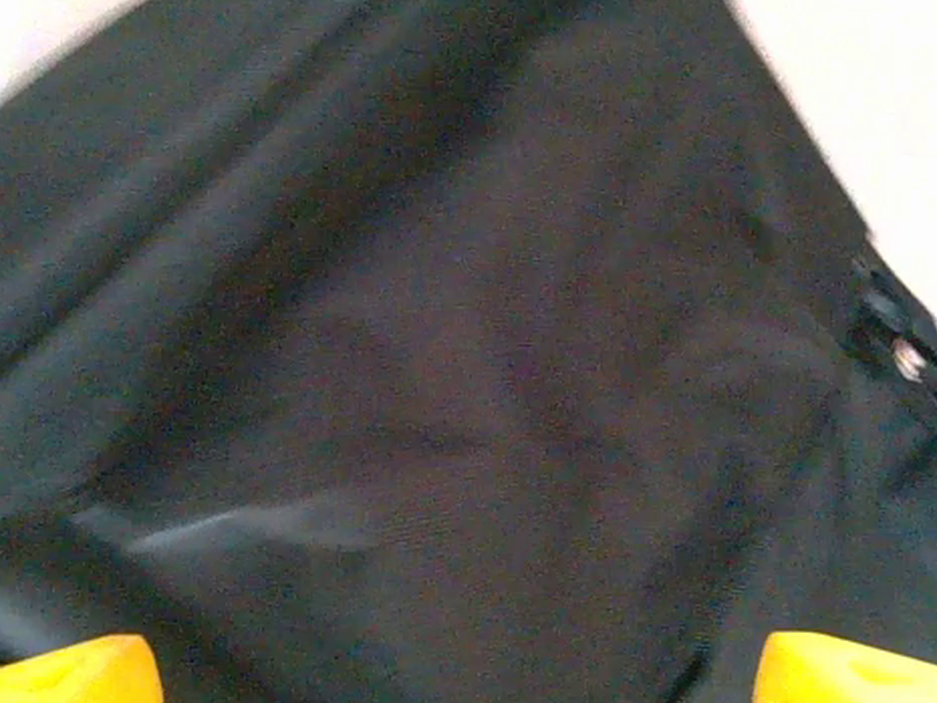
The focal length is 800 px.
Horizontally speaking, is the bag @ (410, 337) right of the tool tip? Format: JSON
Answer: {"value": false}
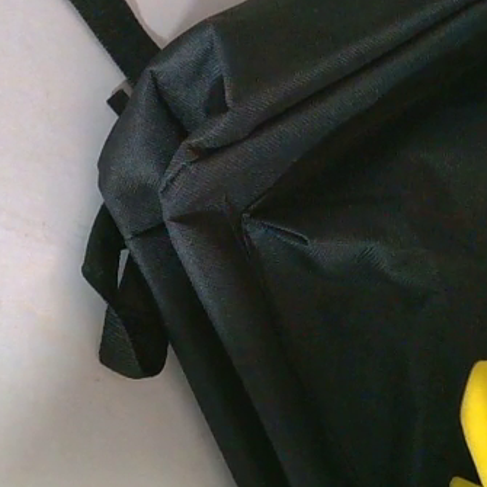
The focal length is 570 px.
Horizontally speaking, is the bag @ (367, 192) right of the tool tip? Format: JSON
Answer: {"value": true}
